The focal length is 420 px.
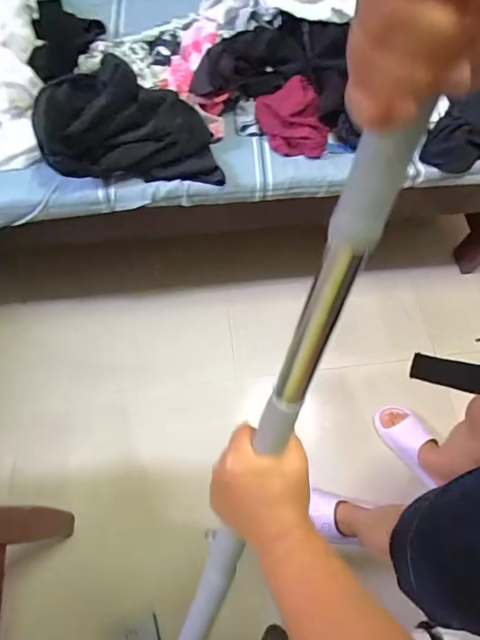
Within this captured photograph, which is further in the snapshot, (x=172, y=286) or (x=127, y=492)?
(x=172, y=286)

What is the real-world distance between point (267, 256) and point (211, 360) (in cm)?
37.7

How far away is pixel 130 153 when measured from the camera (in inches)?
32.45

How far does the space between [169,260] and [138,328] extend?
24.8 centimetres

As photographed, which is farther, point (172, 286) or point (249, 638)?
point (172, 286)

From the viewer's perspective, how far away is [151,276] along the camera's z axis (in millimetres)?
1221

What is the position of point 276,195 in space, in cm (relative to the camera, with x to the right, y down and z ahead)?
(7.8, -26.3, 87.9)

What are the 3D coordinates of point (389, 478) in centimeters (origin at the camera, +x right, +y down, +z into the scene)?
(37.9, 40.3, 105.5)

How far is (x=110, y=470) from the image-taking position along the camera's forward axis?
1.130 metres

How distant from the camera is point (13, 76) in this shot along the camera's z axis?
79.1cm

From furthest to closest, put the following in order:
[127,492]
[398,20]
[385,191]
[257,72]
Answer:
[127,492], [257,72], [385,191], [398,20]

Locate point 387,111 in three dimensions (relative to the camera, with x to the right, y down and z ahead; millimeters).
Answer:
(67, -95, 189)

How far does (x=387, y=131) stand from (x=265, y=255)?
3.116 feet

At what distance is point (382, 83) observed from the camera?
18.2 centimetres

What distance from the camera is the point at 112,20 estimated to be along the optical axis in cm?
124.3

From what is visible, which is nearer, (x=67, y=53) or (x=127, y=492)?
(x=67, y=53)

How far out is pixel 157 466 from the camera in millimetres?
1157

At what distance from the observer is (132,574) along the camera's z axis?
3.429 feet

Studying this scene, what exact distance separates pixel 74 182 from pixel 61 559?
890 mm

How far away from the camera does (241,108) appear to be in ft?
2.948

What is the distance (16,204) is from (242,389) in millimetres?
778

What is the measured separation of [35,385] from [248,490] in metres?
0.971

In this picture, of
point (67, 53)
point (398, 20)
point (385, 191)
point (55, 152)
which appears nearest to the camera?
point (398, 20)
